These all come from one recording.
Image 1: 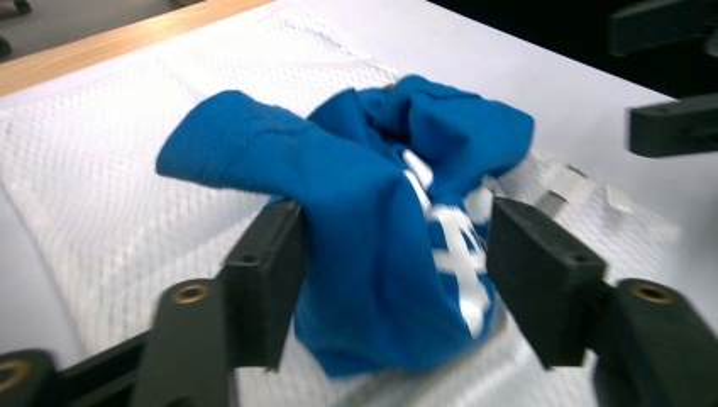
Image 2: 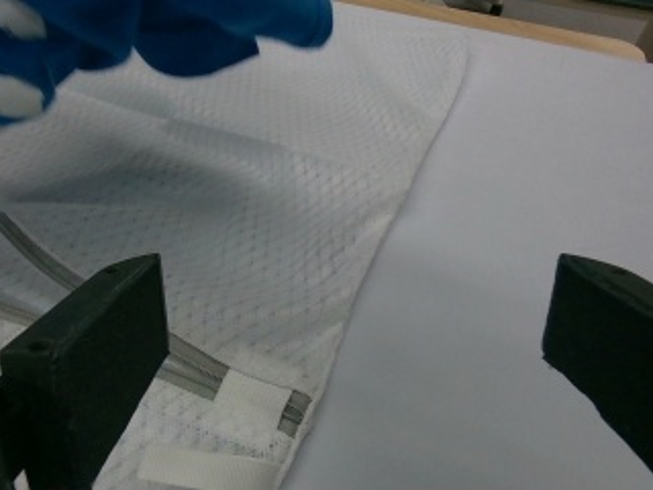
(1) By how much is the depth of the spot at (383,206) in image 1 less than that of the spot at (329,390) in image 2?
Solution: 0.055 meters
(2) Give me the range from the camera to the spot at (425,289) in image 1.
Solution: 0.103 meters
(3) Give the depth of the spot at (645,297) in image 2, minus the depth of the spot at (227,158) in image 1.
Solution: -0.035 meters
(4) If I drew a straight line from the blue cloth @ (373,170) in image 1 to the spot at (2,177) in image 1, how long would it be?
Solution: 0.262 meters
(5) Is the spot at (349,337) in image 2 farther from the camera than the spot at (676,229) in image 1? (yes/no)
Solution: No
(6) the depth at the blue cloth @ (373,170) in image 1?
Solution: 0.100 meters
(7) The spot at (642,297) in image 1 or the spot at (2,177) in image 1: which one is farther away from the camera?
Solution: The spot at (2,177) in image 1
